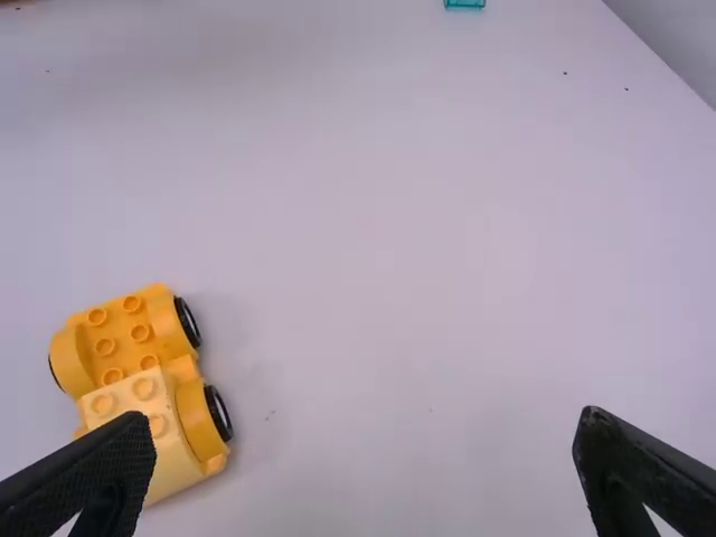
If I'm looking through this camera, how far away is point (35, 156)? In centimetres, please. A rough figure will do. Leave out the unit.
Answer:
27
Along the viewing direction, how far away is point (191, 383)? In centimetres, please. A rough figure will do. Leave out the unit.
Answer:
19
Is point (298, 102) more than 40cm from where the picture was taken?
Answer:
no
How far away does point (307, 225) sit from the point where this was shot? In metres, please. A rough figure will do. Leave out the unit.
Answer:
0.26
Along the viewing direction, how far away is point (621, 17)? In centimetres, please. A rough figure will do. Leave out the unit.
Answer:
39
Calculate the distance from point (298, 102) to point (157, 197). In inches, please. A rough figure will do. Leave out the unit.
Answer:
5
